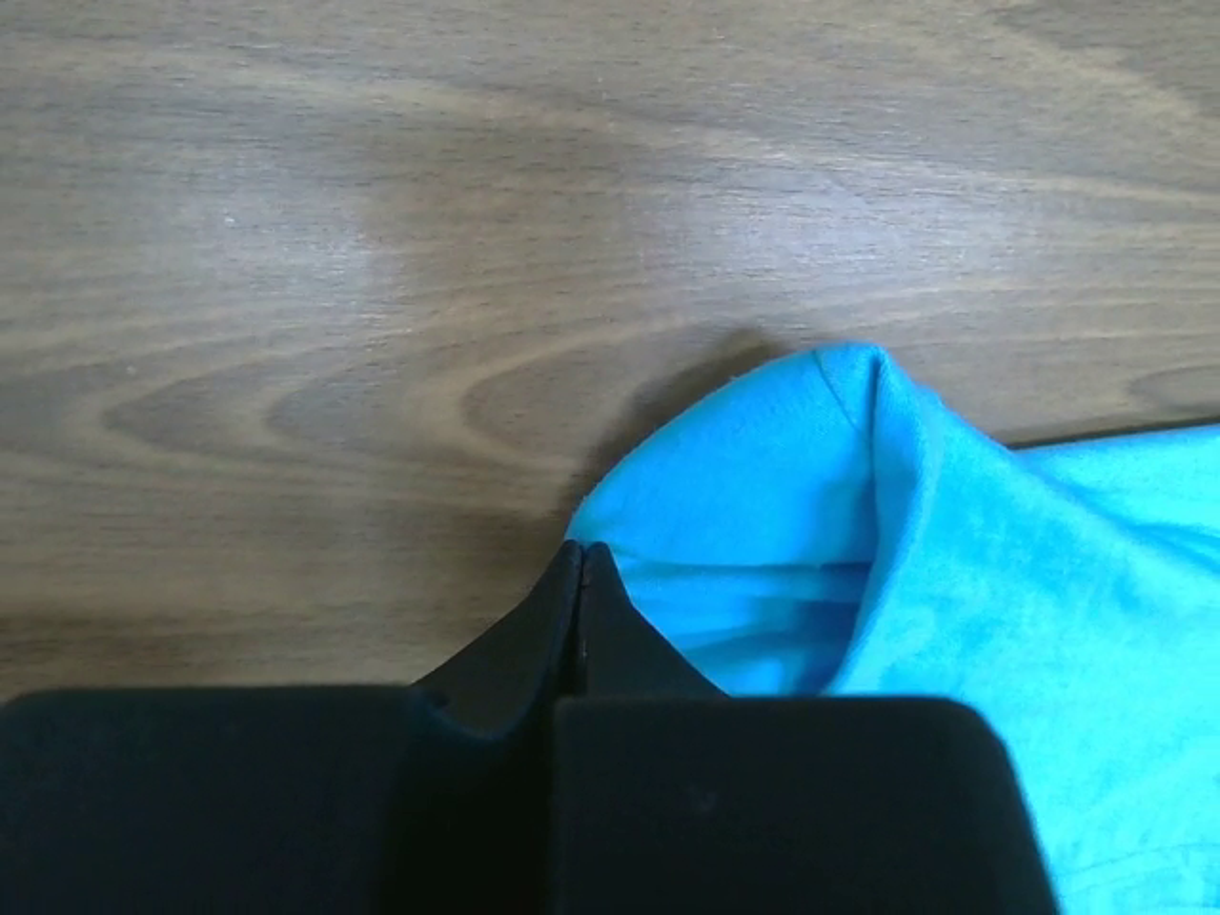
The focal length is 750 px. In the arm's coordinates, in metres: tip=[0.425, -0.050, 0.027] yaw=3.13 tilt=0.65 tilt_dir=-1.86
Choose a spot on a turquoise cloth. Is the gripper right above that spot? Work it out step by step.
Turquoise cloth: pixel (814, 532)
Going straight down, the gripper lands at: (576, 546)
Offset right in the image ≈ 0.049 m
Offset up in the image ≈ 0.004 m
Image right, in the arm's axes = (cos(yaw), sin(yaw)) = (cos(3.13), sin(3.13)) = (-1.000, 0.012)
Image up, in the arm's axes = (-sin(yaw), cos(yaw)) = (-0.012, -1.000)
Move = offset right × image right + offset up × image up = 0.049 × (-1.000, 0.012) + 0.004 × (-0.012, -1.000) = (-0.049, -0.003) m
Goal = tip + move = (0.425, -0.050) + (-0.049, -0.003) = (0.376, -0.053) m
Length of the move = √((-0.049)² + (-0.003)²) = 0.049 m
Lined up (within 0.02 m)? 0.049 ≥ 0.02, so no
